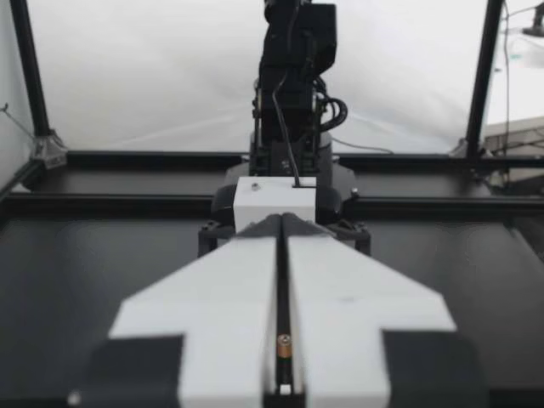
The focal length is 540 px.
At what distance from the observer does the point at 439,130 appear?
3.156ft

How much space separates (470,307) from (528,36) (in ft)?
4.531

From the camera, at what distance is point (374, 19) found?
2.909 ft

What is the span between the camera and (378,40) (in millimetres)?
901

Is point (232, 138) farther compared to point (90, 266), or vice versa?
point (232, 138)

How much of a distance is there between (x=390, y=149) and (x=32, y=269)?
618mm

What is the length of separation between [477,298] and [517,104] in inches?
25.81

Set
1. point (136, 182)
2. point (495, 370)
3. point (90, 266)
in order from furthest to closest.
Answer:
1. point (136, 182)
2. point (90, 266)
3. point (495, 370)

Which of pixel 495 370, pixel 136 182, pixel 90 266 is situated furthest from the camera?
pixel 136 182

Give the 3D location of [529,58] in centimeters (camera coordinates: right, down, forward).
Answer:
(63.4, -37.8, 142.9)

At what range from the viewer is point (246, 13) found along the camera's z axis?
88.4 centimetres

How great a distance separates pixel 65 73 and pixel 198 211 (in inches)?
14.88

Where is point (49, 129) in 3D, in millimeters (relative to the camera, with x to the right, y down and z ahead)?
(-421, -126, 953)

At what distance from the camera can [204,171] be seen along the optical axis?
89.8 centimetres

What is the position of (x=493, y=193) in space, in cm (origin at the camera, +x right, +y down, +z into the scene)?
(31.1, -1.2, 82.4)

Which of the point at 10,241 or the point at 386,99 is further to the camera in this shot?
the point at 386,99

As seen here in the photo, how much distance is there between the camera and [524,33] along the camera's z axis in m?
1.691

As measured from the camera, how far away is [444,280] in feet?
2.050

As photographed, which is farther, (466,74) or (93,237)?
(466,74)

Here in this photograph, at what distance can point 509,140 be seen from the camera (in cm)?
101.6

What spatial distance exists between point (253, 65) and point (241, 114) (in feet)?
0.296

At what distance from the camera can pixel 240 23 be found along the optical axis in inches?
35.12

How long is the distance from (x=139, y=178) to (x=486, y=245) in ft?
1.752
